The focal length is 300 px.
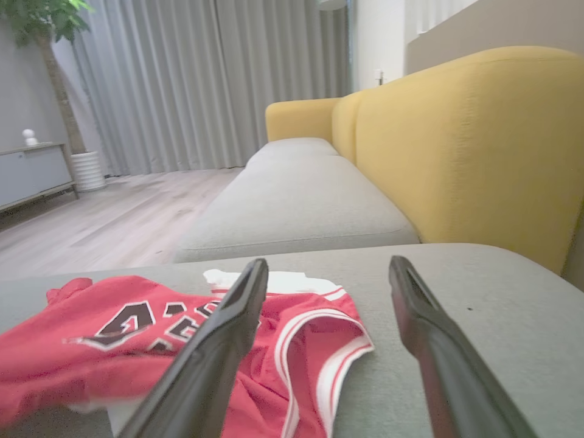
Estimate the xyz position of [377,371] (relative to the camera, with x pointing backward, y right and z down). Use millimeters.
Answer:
(-234, 71, 127)

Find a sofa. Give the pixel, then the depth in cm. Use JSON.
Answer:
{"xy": [305, 121], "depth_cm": 275.0}

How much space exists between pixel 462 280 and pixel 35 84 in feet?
11.967

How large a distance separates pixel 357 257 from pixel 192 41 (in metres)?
3.627

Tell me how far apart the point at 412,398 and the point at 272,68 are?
3.669m

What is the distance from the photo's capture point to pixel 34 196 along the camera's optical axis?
2384 mm

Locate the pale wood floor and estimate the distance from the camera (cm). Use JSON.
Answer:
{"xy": [93, 222], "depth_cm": 209.1}

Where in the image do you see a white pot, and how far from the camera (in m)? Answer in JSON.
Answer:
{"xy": [86, 170], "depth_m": 3.010}

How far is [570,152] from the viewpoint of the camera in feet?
1.681

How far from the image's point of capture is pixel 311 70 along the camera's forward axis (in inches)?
134.65

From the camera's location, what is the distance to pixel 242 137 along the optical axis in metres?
3.622

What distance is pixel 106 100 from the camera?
11.514 ft

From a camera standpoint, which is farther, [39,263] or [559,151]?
[39,263]

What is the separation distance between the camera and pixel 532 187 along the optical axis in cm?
53.5

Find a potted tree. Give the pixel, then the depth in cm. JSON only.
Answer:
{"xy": [51, 62], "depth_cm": 285.3}

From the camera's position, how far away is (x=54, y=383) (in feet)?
0.724

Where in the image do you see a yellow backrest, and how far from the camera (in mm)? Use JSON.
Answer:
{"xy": [469, 145], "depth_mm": 533}

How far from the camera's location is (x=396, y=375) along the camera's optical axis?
0.750 ft

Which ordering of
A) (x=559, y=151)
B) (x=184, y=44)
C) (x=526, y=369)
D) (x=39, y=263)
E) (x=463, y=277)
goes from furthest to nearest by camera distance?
(x=184, y=44)
(x=39, y=263)
(x=559, y=151)
(x=463, y=277)
(x=526, y=369)

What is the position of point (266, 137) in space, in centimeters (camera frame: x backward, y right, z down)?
(-362.4, -29.0, -94.7)

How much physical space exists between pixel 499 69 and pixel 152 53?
367.7 centimetres

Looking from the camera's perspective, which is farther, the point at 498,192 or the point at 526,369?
the point at 498,192

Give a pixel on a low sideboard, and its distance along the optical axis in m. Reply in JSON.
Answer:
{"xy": [1, 182], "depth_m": 2.124}
